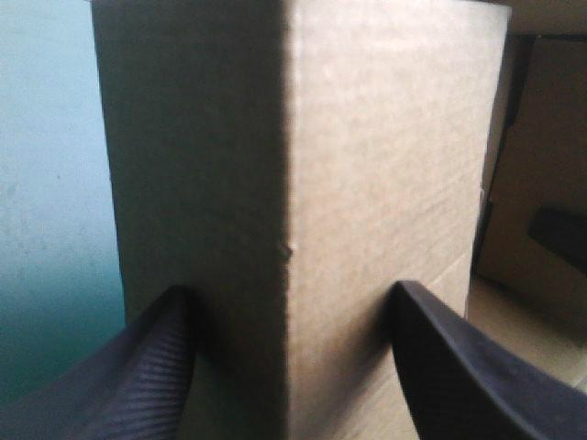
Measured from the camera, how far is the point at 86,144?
378 mm

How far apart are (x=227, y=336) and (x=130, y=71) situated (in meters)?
0.066

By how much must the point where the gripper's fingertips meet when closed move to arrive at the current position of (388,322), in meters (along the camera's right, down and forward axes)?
(0.024, 0.001, 0.000)

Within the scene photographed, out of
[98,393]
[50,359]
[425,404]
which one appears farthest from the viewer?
[50,359]

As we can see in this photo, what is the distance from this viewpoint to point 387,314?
118mm

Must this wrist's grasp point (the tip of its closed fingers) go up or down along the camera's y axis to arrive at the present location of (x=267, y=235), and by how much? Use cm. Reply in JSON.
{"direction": "up", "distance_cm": 2.5}

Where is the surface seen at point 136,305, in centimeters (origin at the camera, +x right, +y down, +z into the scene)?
(-4.8, 3.4, 14.4)

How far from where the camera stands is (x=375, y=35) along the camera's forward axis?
8.6cm

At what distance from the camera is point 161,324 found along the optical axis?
94mm

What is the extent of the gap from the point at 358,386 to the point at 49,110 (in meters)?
0.347

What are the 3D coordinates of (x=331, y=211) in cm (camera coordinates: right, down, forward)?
(0.8, 0.3, 8.8)

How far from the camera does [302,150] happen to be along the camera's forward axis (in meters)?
0.077

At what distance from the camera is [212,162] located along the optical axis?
92 millimetres

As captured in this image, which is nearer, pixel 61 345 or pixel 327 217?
pixel 327 217

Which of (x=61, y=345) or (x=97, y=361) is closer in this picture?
(x=97, y=361)

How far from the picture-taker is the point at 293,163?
7.6 centimetres

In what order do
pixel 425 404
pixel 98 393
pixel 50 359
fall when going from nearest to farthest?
pixel 98 393 < pixel 425 404 < pixel 50 359

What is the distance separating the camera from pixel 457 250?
153 mm

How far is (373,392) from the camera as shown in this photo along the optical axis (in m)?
0.123

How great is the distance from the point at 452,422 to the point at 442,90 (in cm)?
7.5

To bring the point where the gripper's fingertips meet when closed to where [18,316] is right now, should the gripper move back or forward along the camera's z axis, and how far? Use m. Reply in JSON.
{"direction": "forward", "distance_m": 0.188}

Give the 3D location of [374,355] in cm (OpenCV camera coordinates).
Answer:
(2.2, 4.1, 11.8)

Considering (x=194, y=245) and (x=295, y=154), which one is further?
(x=194, y=245)

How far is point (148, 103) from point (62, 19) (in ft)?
1.181

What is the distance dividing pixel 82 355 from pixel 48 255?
0.076 m

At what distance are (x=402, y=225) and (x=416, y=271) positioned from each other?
0.071 ft

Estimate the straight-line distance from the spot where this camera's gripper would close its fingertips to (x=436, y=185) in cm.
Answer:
5.2
